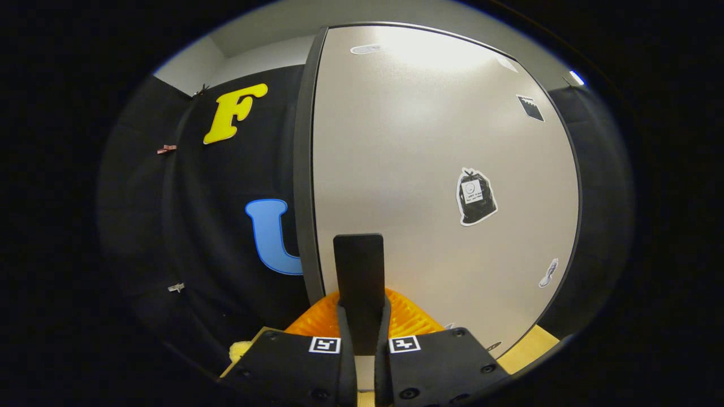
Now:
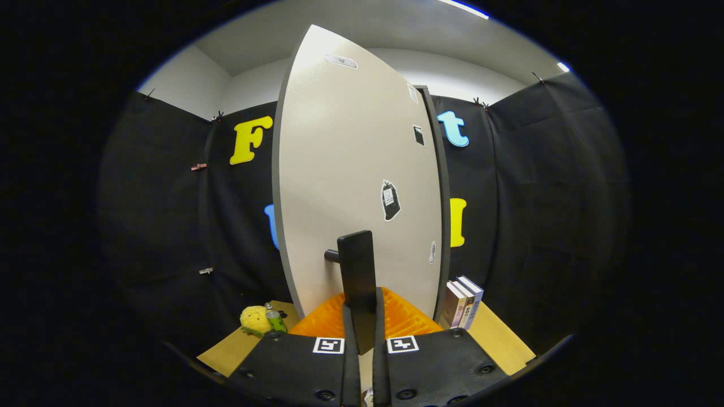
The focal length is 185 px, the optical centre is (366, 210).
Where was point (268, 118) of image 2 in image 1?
[262, 86]
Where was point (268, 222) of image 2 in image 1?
[251, 223]
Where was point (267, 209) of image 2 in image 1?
[252, 205]
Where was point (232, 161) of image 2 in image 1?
[206, 140]
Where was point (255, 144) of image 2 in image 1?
[240, 117]
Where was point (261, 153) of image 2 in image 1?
[248, 128]
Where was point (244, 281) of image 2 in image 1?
[223, 301]
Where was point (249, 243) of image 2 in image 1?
[224, 253]
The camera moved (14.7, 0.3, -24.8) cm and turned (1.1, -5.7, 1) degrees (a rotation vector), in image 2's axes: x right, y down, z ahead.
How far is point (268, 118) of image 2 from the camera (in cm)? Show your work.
In image 1: (262, 86)
Lens distortion: too large to triangulate
Depth by eye ≈ 83.1 cm
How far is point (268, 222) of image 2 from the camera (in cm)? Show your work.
In image 1: (251, 223)
Lens distortion: too large to triangulate
Depth by eye ≈ 81.9 cm
